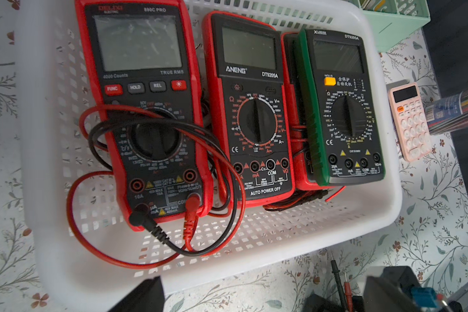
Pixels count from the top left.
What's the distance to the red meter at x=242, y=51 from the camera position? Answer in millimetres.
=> It's roughly 222 mm from the lens.
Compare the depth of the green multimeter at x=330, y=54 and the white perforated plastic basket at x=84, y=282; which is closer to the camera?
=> the white perforated plastic basket
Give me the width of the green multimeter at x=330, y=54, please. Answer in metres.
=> Approximately 0.081 m.
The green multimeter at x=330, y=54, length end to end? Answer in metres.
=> around 0.168 m
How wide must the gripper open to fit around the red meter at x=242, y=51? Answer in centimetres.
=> About 8.1 cm, judging by the image.
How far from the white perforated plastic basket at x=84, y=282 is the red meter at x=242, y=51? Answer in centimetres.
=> Best guess: 22.6 cm.
